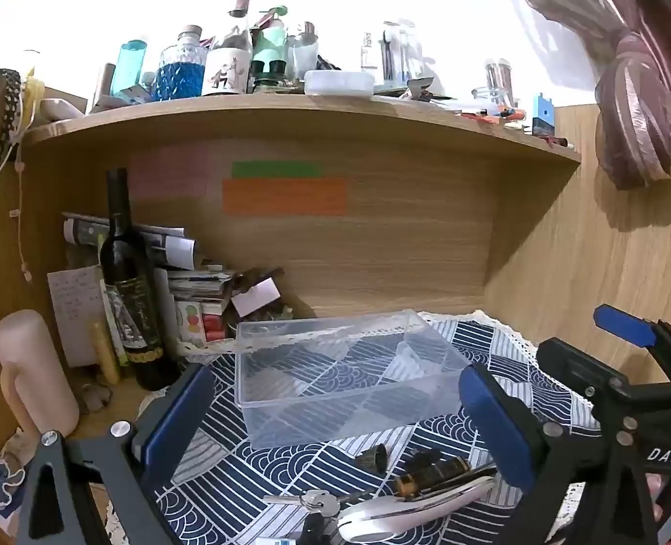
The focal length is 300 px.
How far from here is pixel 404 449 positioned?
10.64 inches

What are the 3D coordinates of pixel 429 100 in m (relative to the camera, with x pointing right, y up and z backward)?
(0.104, 0.193, -0.282)

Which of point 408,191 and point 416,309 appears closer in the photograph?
point 408,191

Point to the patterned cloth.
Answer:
(288, 461)

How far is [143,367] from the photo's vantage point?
1.039 feet

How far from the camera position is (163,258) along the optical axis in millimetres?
354

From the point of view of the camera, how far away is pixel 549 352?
115 millimetres

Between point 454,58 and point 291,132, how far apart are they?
0.392 meters

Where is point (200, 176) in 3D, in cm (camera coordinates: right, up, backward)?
(-22.1, 15.9, -43.7)

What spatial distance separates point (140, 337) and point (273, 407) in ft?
0.658

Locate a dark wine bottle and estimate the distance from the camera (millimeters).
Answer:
(127, 283), 283 millimeters

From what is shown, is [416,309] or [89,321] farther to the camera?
[416,309]

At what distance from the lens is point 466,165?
509mm

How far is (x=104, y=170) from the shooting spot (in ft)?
1.267

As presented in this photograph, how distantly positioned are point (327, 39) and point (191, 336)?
528 millimetres

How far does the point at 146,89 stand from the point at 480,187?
0.580m

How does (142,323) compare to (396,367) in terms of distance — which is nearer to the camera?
(142,323)

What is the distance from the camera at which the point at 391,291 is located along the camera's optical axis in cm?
56.3

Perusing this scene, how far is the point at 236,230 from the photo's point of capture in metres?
0.477
